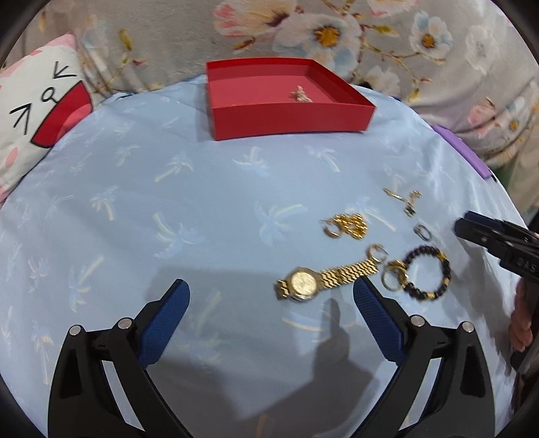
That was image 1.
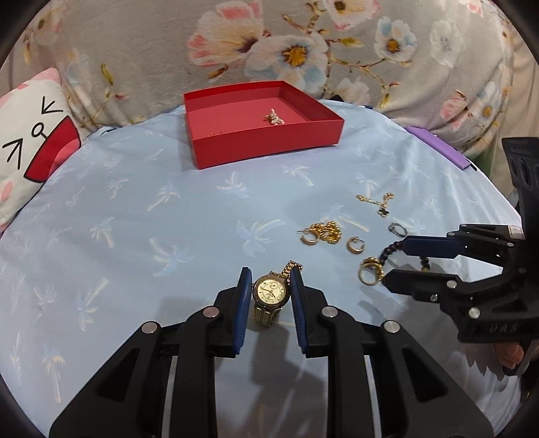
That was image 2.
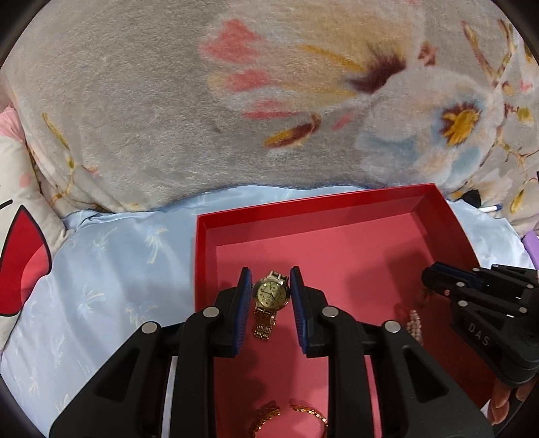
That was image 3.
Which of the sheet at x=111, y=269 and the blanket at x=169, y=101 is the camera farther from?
sheet

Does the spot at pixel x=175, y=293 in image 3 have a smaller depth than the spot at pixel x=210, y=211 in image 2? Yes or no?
yes

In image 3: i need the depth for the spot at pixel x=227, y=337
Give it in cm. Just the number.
7.0

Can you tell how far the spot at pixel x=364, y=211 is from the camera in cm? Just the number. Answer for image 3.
19.1

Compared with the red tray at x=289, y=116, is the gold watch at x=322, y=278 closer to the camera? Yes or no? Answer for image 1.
yes

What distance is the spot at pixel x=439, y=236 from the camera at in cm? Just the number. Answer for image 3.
17.0

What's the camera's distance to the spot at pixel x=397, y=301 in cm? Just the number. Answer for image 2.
14.0

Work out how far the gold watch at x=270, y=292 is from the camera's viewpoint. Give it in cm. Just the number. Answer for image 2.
11.3

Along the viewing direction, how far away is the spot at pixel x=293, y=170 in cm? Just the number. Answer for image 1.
21.4

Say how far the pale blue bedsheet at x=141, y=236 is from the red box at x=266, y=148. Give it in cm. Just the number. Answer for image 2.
20.4

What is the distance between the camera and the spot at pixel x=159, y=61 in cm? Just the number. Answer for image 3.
11.2

